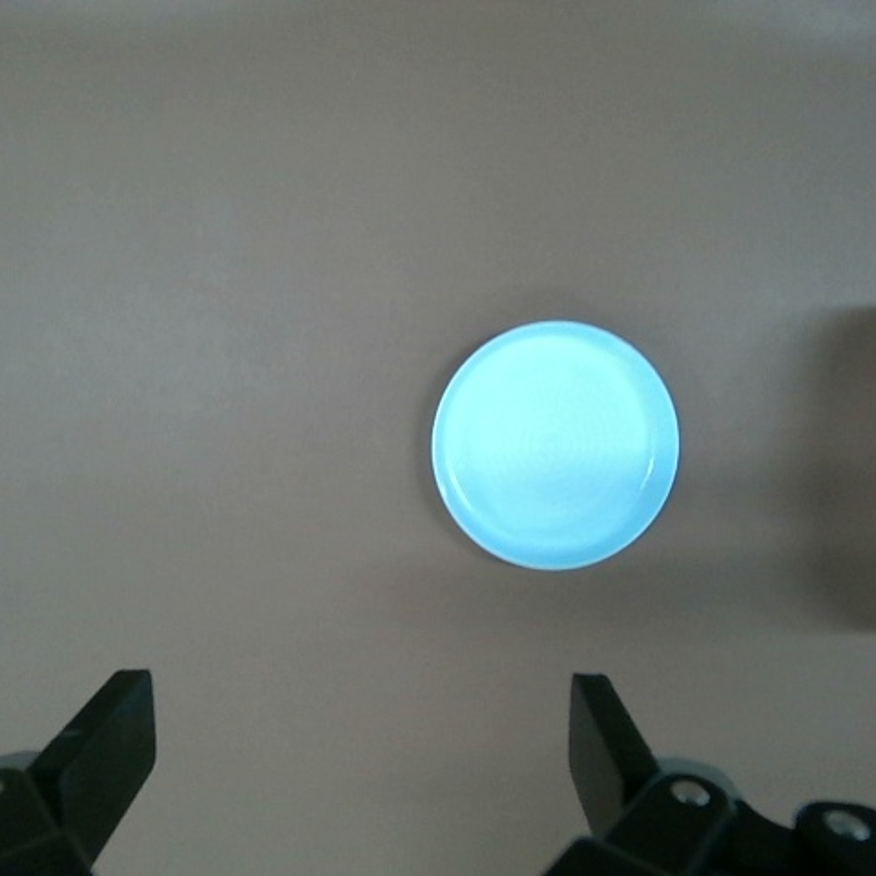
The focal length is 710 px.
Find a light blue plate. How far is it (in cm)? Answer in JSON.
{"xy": [555, 429], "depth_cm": 54.5}
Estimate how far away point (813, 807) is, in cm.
10.4
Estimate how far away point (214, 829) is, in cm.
56.9
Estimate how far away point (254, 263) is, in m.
0.54
